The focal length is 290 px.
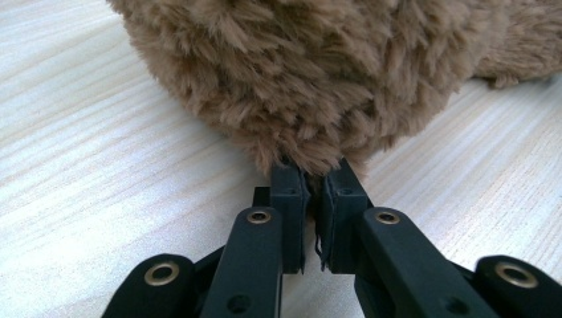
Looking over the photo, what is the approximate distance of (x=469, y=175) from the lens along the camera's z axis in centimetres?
12.8

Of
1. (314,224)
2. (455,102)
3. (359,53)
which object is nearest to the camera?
(359,53)

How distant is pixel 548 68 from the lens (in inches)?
6.26

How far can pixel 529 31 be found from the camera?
15.3 cm

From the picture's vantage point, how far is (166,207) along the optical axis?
0.108m

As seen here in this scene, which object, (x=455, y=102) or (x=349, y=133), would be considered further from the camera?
(x=455, y=102)

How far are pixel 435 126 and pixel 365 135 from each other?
0.247ft

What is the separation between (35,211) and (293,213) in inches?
3.77

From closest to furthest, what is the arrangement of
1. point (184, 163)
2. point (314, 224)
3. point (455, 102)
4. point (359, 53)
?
point (359, 53) < point (314, 224) < point (184, 163) < point (455, 102)

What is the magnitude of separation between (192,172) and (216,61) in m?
0.055

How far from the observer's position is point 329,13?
0.211 ft

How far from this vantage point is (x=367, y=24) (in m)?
0.068

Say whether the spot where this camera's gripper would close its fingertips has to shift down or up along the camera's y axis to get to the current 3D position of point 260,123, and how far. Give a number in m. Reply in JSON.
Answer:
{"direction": "up", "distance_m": 0.018}

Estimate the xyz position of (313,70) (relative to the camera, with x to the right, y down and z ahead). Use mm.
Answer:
(8, -23, 74)

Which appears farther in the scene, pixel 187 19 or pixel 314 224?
pixel 314 224

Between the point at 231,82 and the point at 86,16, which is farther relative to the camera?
the point at 86,16

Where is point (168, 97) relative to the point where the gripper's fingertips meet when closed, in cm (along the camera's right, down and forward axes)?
(-6.3, -3.7, 2.2)

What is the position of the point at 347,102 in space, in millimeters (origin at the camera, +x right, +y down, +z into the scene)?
(18, -16, 79)

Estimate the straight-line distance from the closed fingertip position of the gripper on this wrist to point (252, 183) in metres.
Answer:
0.021

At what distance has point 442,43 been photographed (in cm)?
7.4

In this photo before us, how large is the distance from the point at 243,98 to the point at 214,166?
45 mm

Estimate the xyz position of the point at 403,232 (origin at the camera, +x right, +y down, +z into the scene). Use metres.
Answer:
(0.027, 0.016, 0.064)

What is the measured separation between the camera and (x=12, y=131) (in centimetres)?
11.9

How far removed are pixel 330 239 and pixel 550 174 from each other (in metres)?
0.125

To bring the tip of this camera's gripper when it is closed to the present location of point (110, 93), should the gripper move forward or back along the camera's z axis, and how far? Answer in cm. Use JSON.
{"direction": "forward", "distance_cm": 2.1}

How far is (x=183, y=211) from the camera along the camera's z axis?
108 mm

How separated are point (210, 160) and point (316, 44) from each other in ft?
0.230
